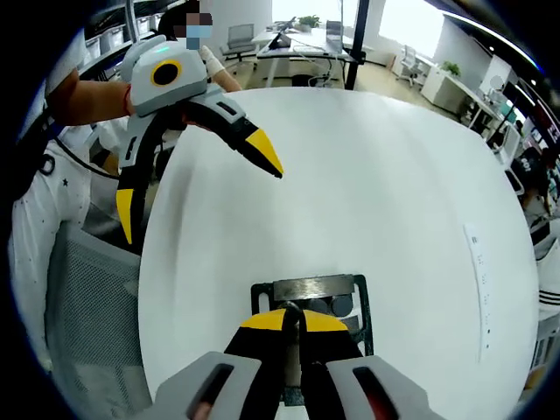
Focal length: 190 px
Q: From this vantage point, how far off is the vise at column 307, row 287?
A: 16.9 cm.
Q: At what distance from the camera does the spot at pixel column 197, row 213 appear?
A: 25.6 cm.
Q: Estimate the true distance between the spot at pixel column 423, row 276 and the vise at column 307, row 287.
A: 18.8 cm.
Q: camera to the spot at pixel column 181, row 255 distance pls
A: 22.8 cm.
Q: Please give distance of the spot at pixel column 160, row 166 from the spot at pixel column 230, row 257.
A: 73.8 cm.
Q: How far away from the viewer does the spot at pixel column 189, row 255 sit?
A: 22.8 cm.
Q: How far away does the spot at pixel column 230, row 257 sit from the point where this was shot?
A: 22.8 cm.
